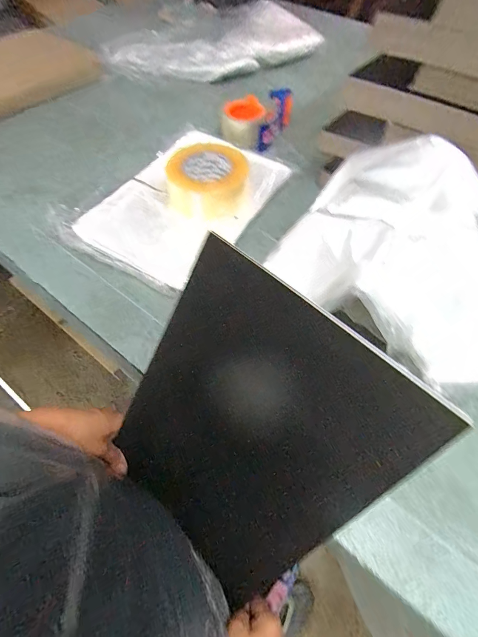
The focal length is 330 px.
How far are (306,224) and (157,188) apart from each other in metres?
0.283

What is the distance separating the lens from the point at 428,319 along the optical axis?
0.347m

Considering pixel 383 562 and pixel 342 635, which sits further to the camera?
pixel 342 635

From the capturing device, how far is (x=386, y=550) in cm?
30.6

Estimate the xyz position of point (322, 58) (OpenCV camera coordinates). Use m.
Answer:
(0.234, -0.723, 0.904)

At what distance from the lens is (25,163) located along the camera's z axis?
0.670 metres

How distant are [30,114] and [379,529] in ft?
3.211

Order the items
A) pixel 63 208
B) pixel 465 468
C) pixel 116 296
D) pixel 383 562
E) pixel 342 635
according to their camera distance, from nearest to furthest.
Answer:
1. pixel 383 562
2. pixel 465 468
3. pixel 116 296
4. pixel 63 208
5. pixel 342 635

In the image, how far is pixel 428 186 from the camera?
1.274ft

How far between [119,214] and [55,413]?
31.3cm

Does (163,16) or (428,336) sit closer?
(428,336)

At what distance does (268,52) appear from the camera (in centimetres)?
85.8

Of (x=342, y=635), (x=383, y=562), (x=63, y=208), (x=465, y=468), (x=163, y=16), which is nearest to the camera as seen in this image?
(x=383, y=562)

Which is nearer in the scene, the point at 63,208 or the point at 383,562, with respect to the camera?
the point at 383,562

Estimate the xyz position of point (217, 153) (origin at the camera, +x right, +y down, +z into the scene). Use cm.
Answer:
(-3.8, -28.3, 55.8)

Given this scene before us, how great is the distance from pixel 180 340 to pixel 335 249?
0.208 m

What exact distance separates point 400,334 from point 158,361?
27.3 centimetres

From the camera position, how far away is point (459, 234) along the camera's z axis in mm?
363

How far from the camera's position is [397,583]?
0.967 feet

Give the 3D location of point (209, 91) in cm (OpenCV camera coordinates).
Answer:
(-7.4, -57.5, 82.3)

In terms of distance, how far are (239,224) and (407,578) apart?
18.84 inches

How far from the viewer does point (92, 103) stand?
77.5 cm

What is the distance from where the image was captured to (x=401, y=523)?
0.317 metres
